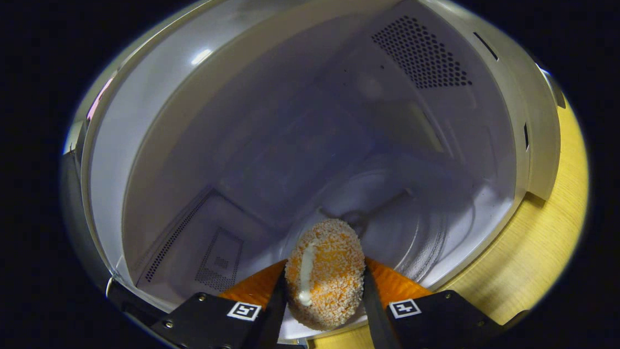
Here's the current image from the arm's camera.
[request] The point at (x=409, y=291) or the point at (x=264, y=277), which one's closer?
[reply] point at (x=409, y=291)
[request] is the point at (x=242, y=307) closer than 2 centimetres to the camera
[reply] No
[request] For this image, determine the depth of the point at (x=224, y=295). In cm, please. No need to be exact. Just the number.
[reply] 7
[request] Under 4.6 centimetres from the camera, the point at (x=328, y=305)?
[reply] No
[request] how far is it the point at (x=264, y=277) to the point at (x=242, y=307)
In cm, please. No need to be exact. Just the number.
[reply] 4
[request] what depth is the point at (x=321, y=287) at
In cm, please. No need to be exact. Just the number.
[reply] 9
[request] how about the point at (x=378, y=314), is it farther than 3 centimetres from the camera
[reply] Yes
